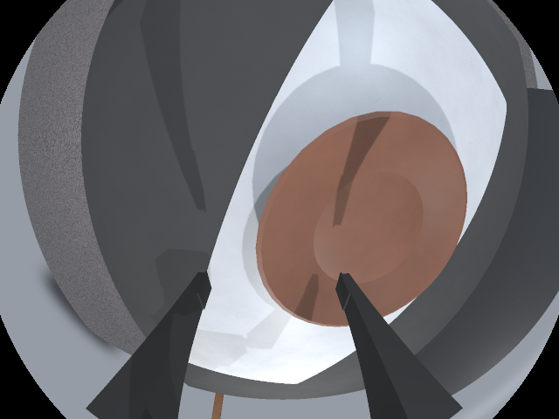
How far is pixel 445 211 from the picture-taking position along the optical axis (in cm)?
10.5

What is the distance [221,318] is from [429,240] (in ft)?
0.679

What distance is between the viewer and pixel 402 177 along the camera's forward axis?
4.12 inches

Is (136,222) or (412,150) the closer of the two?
(412,150)

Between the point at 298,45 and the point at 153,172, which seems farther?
the point at 153,172

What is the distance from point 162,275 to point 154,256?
0.072 ft

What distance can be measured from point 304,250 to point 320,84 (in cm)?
10.4

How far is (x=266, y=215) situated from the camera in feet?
0.302

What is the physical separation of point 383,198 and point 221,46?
14.2cm

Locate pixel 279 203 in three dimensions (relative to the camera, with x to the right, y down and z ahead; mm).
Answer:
(0, -3, 93)

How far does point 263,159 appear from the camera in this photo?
10.5 centimetres

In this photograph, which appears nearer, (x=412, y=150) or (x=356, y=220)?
(x=412, y=150)

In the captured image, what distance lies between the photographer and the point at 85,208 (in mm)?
1022

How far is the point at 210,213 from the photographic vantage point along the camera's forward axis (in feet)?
0.387

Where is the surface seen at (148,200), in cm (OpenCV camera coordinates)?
(-9.7, -0.7, 11.3)

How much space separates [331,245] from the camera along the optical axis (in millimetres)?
123

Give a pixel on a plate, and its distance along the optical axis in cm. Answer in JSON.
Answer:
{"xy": [362, 216], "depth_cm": 11.5}

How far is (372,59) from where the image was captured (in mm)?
80
